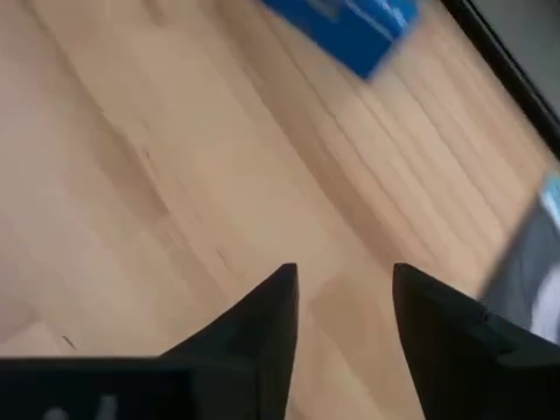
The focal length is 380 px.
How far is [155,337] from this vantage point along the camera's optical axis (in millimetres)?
244

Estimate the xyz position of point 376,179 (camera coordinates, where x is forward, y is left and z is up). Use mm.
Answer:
(329, -86, 27)

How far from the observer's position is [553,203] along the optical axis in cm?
38.0

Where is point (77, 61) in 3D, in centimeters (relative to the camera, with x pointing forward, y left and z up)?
(28.5, 14.5, 10.7)

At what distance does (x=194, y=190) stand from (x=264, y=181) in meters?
0.053

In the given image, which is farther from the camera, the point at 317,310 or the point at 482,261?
the point at 482,261

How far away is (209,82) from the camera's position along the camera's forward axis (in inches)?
12.22

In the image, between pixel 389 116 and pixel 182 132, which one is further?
pixel 389 116

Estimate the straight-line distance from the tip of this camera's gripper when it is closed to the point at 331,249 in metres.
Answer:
0.190

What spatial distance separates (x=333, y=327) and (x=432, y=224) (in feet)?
0.442

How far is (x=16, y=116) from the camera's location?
0.263 meters

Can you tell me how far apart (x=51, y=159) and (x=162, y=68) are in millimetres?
105

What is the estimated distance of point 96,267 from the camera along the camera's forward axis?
0.247 meters

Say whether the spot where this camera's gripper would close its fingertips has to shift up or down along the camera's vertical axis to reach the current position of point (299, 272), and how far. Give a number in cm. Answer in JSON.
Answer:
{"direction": "down", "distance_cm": 2.8}

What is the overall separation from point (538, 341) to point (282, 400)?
1.98 inches

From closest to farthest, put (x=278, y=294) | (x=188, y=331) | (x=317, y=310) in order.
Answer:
(x=278, y=294) < (x=188, y=331) < (x=317, y=310)

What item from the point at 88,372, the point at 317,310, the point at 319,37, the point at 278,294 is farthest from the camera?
the point at 319,37

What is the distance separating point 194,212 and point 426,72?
0.931 feet

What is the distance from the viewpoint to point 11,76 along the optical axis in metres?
0.270

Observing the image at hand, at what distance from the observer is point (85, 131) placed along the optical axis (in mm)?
271

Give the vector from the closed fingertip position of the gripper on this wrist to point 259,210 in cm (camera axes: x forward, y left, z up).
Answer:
(18.1, 3.5, 1.9)

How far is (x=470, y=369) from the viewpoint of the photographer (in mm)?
61

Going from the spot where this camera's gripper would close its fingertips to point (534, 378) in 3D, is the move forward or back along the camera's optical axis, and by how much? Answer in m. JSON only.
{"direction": "back", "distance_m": 0.062}

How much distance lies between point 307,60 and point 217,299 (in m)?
0.227

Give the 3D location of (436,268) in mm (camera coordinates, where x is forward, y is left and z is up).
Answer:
(317, -138, -52)

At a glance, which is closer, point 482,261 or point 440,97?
point 482,261

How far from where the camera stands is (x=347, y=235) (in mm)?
303
